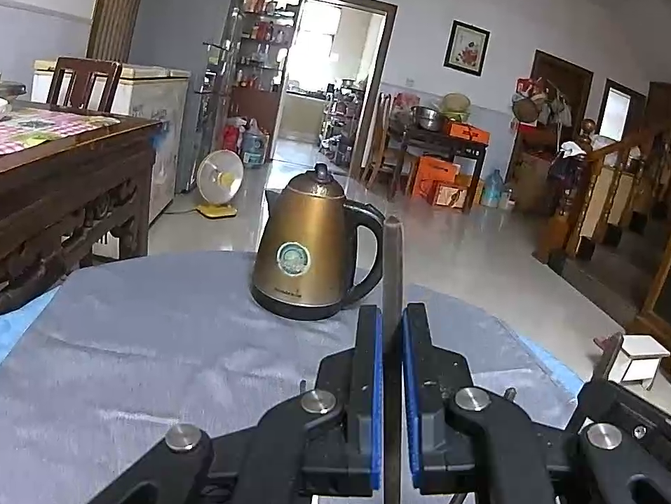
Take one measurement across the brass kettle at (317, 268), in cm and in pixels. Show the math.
Real span ≈ 22.6 cm
Endpoints: (309, 319), (332, 177)
Span in the image = √((332 - 309)² + (319 - 177)²) = 144 px
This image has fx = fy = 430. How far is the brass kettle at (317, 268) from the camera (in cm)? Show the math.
Depth = focal length · real span / span in the image = 430 · 22.6 / 144 = 67.5 cm
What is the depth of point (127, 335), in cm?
48.0
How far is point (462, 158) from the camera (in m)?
4.669
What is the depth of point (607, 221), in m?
3.252
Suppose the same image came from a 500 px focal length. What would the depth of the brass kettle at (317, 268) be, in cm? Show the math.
Depth = focal length · real span / span in the image = 500 · 22.6 / 144 = 78.5 cm
